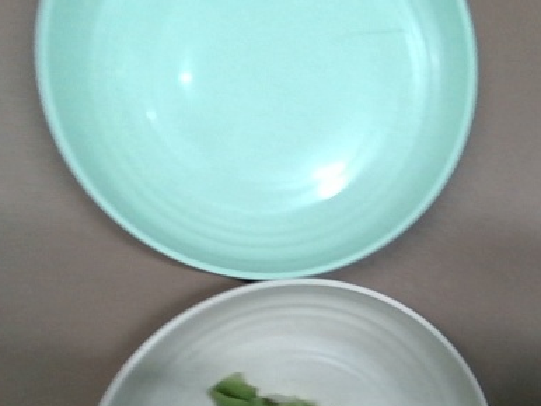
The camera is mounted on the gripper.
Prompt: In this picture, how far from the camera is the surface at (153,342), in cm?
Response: 23.7 cm

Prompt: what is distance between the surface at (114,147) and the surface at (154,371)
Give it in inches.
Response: 4.1 in

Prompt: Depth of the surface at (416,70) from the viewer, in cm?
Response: 27.8 cm

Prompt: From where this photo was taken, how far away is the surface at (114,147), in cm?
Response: 25.7 cm

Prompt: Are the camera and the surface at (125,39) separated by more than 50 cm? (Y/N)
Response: N

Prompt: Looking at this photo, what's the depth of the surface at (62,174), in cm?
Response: 26.6 cm

